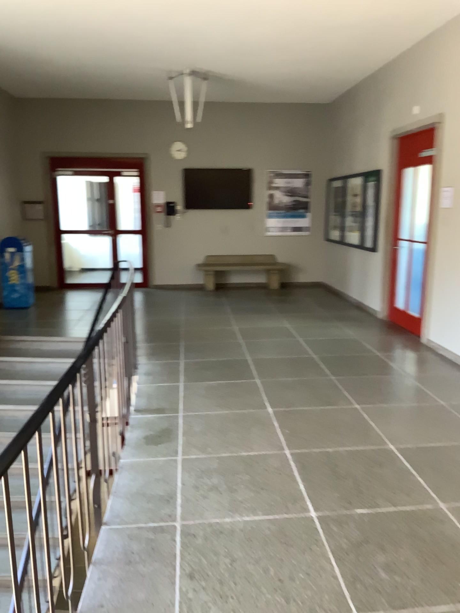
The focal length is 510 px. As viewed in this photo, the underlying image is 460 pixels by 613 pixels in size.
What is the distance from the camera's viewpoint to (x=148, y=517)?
8.50ft

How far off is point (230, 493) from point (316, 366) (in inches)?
89.7

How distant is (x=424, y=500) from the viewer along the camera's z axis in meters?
2.73

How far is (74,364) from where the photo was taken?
87.9 inches

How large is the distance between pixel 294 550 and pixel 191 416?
1589 millimetres

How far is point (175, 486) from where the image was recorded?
9.44 feet

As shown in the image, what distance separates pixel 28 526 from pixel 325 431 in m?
2.29

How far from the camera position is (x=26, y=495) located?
1.68m

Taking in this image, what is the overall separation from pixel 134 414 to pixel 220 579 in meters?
1.82

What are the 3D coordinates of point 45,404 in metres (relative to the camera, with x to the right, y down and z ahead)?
(-0.65, 0.37, 1.83)

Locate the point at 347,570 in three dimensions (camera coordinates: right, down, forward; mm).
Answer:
(510, 1165, 2211)

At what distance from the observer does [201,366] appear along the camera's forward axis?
4887mm

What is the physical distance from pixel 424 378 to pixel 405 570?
262cm

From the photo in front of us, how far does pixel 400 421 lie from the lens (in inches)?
145

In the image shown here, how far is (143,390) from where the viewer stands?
4.27m

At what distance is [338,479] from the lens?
2.94m

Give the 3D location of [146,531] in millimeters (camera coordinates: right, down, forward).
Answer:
(-401, 1122, 2482)
